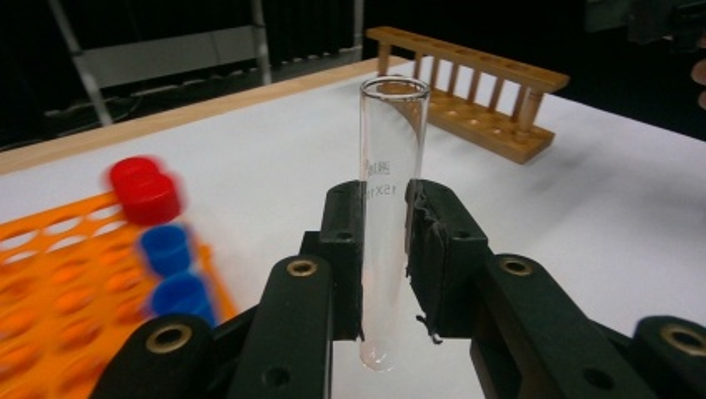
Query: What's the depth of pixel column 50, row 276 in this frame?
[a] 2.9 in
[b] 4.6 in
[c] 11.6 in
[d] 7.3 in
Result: d
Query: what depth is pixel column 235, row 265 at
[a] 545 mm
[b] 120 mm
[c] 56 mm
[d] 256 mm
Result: d
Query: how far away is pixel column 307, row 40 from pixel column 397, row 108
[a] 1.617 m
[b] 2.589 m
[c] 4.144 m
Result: b
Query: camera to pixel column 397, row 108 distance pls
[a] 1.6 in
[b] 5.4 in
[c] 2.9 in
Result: c
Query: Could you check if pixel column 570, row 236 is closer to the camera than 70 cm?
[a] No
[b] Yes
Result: b
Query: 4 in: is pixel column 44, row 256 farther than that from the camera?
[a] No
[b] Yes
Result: b
